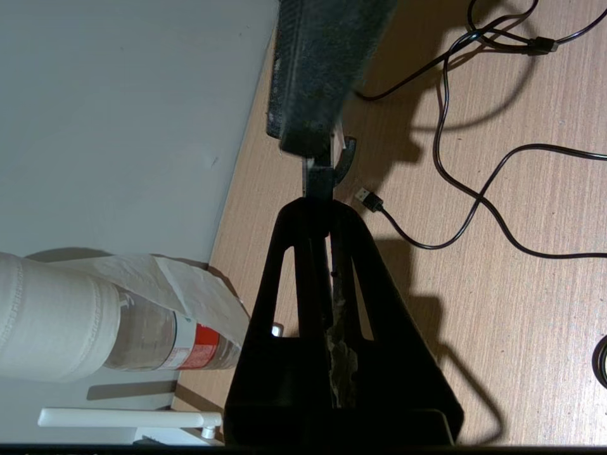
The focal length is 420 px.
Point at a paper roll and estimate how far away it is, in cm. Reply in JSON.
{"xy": [16, 316], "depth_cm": 24.9}
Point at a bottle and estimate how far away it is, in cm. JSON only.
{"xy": [165, 341], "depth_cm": 35.2}
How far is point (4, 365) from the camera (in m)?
0.25
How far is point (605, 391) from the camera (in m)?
0.29
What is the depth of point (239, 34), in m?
0.54
